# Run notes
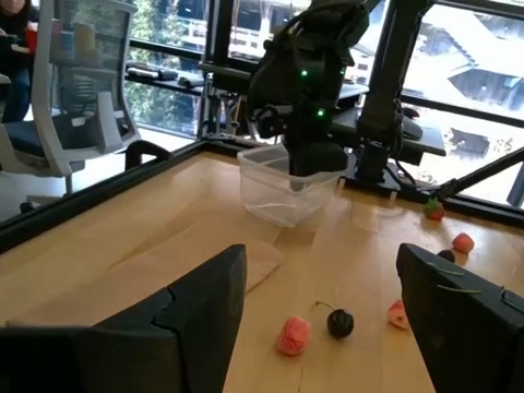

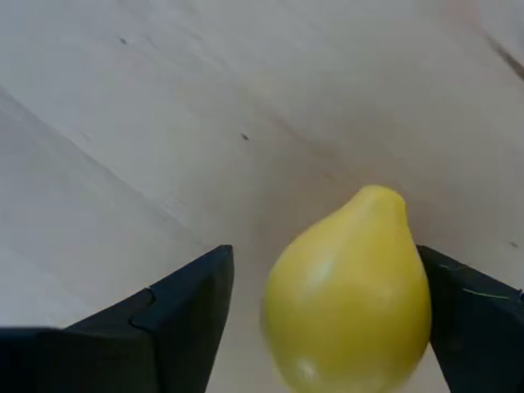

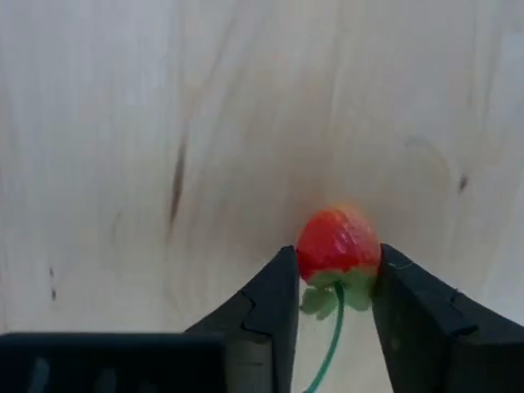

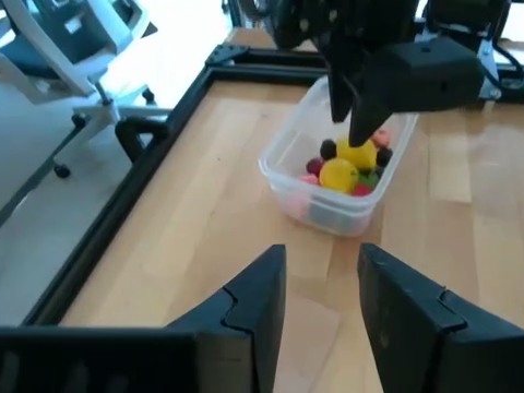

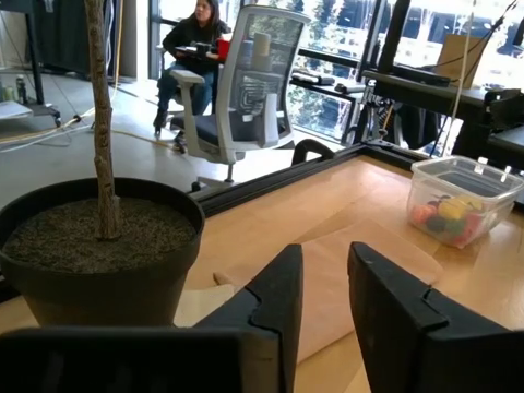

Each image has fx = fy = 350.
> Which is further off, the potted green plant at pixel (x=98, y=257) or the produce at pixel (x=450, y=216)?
the produce
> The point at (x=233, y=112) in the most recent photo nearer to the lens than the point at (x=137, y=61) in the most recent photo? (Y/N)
Y
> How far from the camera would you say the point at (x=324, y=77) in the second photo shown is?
10.1 centimeters
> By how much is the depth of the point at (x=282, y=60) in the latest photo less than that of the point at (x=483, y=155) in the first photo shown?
132.3 centimeters
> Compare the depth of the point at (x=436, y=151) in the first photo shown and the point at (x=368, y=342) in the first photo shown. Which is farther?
the point at (x=436, y=151) in the first photo shown
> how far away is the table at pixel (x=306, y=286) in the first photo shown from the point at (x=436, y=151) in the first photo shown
70.0 centimeters
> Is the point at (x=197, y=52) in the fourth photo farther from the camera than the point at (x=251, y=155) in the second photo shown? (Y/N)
Y
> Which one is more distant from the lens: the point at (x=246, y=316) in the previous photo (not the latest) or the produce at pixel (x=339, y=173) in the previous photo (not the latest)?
the produce at pixel (x=339, y=173) in the previous photo (not the latest)
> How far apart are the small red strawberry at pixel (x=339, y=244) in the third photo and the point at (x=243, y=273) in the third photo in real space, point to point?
3.5 centimeters
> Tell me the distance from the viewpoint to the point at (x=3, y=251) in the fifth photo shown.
21.3 centimeters
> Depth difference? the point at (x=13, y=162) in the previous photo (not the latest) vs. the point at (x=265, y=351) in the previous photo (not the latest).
191.3 centimeters
